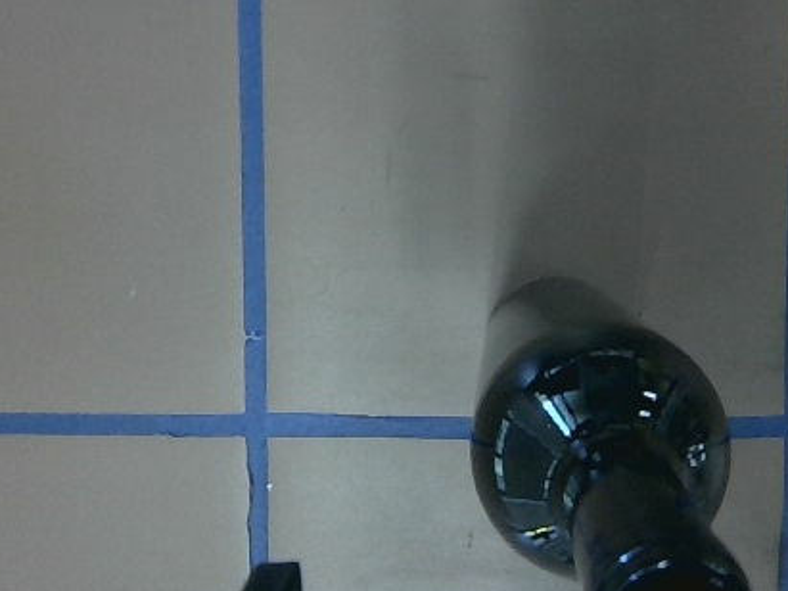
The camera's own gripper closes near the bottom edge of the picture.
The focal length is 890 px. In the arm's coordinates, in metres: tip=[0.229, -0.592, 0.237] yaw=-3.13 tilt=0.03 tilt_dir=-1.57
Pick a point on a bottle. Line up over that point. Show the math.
Bottle: pixel (599, 444)
Where the gripper would land: (561, 562)
Offset right in the image ~ 0.013 m
Offset up in the image ~ 0.008 m
Image right, in the arm's axes = (cos(yaw), sin(yaw)) = (cos(-3.13), sin(-3.13)) = (-1.000, -0.012)
Image up, in the arm's axes = (-sin(yaw), cos(yaw)) = (0.012, -1.000)
Move = offset right * image right + offset up * image up = 0.013 * (-1.000, -0.012) + 0.008 * (0.012, -1.000) = (-0.013, -0.008) m
Target = tip + move = (0.229, -0.592) + (-0.013, -0.008) = (0.216, -0.600) m
Distance to move = sqrt((-0.013)**2 + (-0.008)**2) = 0.015 m
Lined up already (within 0.02 m)? 0.015 < 0.02, so yes
